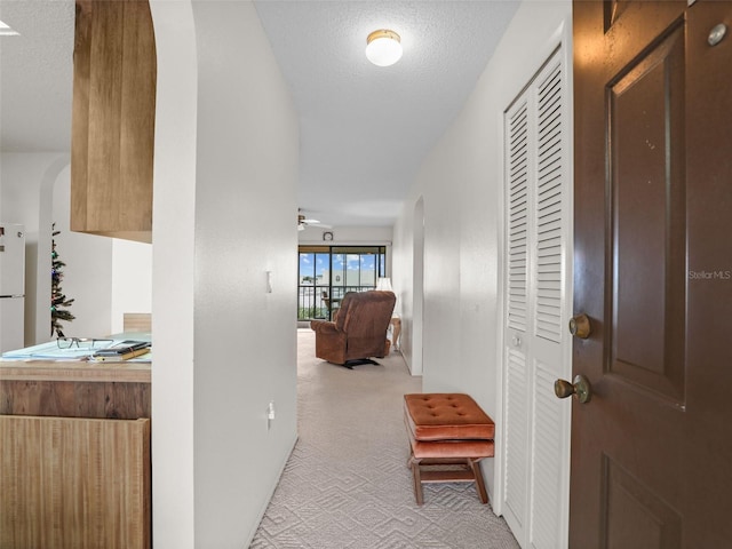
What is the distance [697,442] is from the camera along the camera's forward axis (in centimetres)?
67

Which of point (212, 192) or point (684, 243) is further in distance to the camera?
point (212, 192)

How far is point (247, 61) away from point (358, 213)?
5609 millimetres

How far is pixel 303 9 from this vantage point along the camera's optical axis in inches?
71.9

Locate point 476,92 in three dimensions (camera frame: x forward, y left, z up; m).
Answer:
(2.50, -0.72, 1.19)

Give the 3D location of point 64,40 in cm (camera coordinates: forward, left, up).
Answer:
(214, 168, 131)

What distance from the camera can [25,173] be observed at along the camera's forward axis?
13.6 ft

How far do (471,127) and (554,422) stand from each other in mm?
1927

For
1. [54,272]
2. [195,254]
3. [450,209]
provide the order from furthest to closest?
1. [54,272]
2. [450,209]
3. [195,254]

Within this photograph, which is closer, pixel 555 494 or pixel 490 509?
pixel 555 494

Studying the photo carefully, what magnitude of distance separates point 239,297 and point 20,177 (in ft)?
13.7

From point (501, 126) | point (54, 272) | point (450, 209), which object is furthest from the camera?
point (54, 272)

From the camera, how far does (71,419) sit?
135cm

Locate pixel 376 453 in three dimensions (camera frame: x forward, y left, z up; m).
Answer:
(2.77, -0.08, -1.29)

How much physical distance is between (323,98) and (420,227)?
2682mm

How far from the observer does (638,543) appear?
809 millimetres

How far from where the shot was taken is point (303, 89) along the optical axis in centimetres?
263

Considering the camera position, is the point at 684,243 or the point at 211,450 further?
the point at 211,450

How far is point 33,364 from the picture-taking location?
56.2 inches

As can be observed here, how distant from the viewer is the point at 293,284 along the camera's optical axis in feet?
9.46

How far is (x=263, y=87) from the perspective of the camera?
2.02 m

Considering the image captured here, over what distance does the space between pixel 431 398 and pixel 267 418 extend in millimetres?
1023

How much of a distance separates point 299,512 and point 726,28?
239cm
